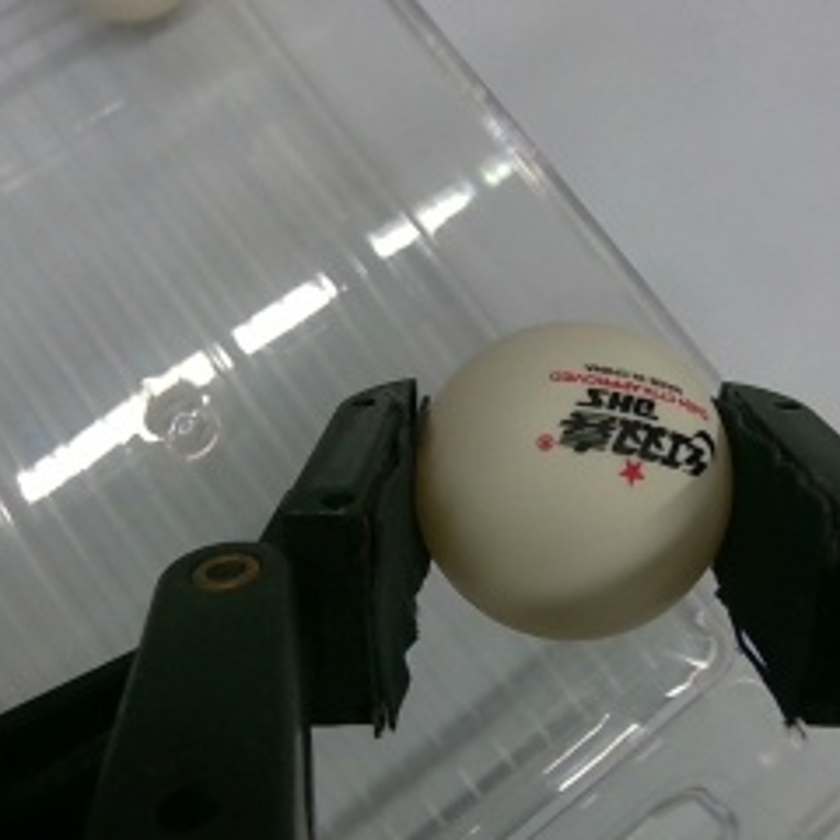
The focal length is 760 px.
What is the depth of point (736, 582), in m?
0.092
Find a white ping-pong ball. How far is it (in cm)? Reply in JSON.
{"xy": [572, 474], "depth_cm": 8.7}
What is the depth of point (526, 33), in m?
0.210
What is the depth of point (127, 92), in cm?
19.7
